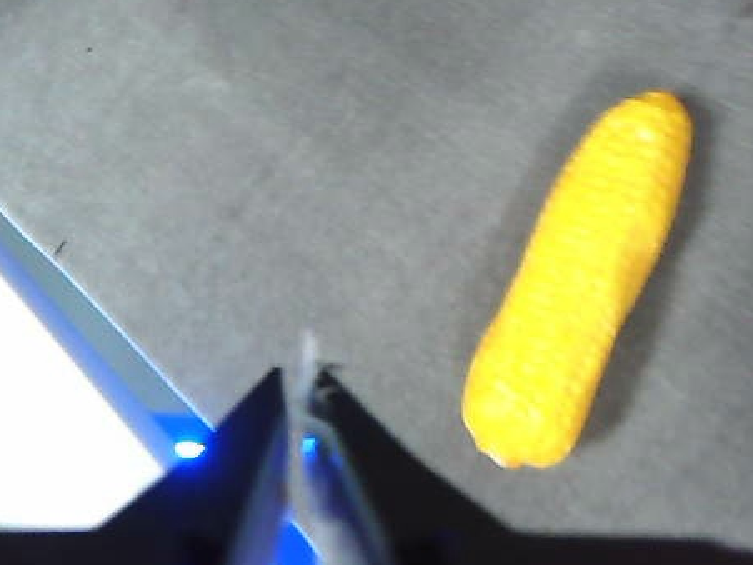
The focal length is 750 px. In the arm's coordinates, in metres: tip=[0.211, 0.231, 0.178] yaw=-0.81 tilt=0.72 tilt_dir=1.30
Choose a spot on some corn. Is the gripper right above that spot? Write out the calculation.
Corn: pixel (605, 219)
Spot straight below the gripper: (460, 401)
Offset right in the image ≈ 0.050 m
Offset up in the image ≈ 0.059 m
Image right, in the arm's axes = (cos(yaw), sin(yaw)) = (cos(-0.81), sin(-0.81)) = (0.689, -0.724)
Image up, in the arm's axes = (-sin(yaw), cos(yaw)) = (0.724, 0.689)
Move = offset right * image right + offset up * image up = 0.050 * (0.689, -0.724) + 0.059 * (0.724, 0.689) = (0.077, 0.004) m
Goal = tip + move = (0.211, 0.231) + (0.077, 0.004) = (0.288, 0.235) m
Length of the move = sqrt(0.077^2 + 0.004^2) = 0.077 m
Lined up (within 0.02 m)? 0.077 >= 0.02, so no
